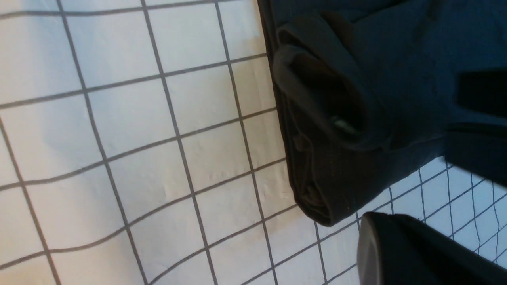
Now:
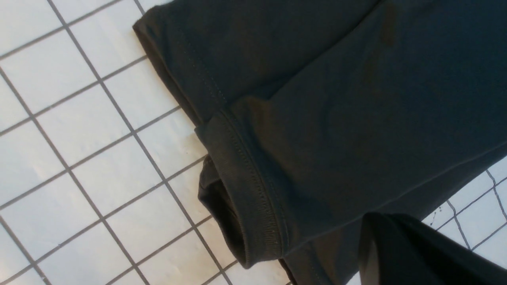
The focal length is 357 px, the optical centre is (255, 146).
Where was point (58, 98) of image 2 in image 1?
[208, 126]
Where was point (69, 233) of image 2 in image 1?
[181, 258]
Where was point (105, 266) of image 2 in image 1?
out of view
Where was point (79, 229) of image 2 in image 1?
[189, 256]
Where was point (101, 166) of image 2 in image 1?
[224, 197]
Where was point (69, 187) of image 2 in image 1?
[193, 212]
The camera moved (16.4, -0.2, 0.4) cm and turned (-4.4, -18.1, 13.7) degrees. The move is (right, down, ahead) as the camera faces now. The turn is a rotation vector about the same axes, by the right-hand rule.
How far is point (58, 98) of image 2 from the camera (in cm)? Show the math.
Match in image 1: (208, 126)
Lens distortion: small
Without the rotation = (208, 126) rotated by (4.4, 18.1, -13.7) degrees = (314, 96)
Shift in x = 314 - 58 = 256 px
Pixels from centre = 314 - 255 = 59 px
Depth = (focal length * move right - pixels from centre * move ahead) / shift = (357 * 16.4 - 59 * 0.4) / 256 = (5854.8 - 23.6) / 256 = 5831.2 / 256 = 22.8 cm
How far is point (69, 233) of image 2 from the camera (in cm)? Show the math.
Match in image 1: (181, 258)
Lens distortion: small
Without the rotation = (181, 258) rotated by (4.4, 18.1, -13.7) degrees = (319, 229)
Shift in x = 319 - 69 = 250 px
Pixels from centre = 319 - 255 = 64 px
Depth = (focal length * move right - pixels from centre * move ahead) / shift = (357 * 16.4 - 64 * 0.4) / 250 = (5854.8 - 25.6) / 250 = 5829.2 / 250 = 23.3 cm
